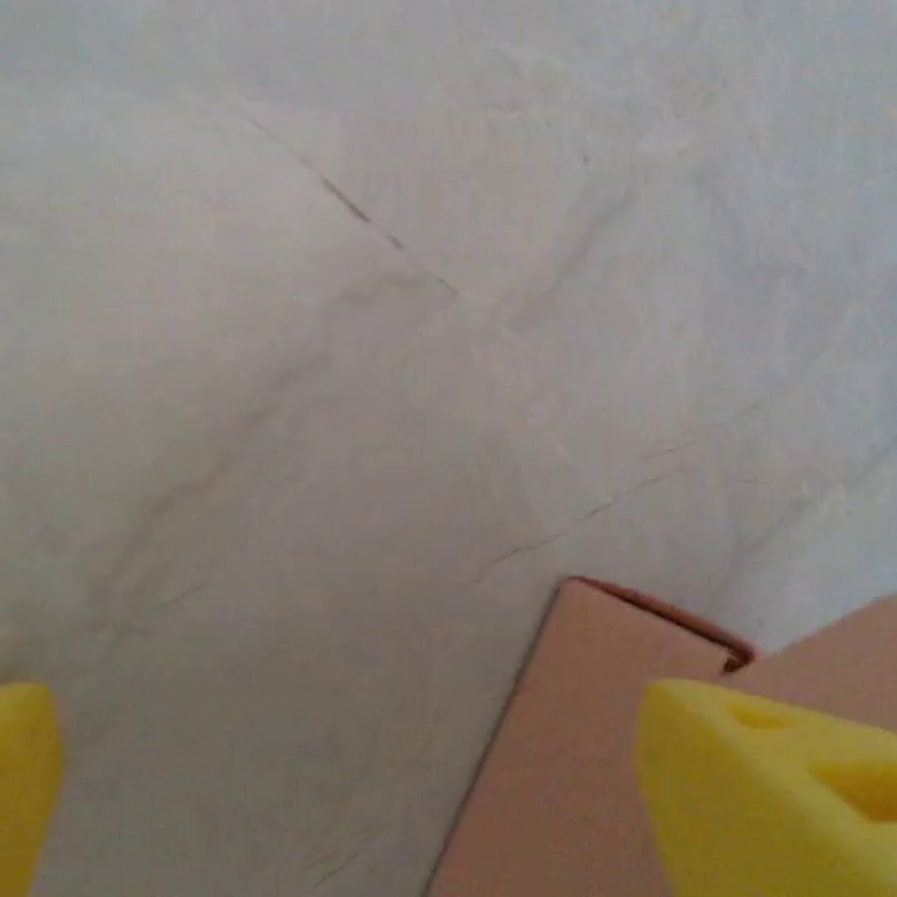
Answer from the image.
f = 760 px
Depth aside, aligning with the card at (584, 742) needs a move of 44 millimetres to the right and 38 millimetres down.
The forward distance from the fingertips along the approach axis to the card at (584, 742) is 31 millimetres.
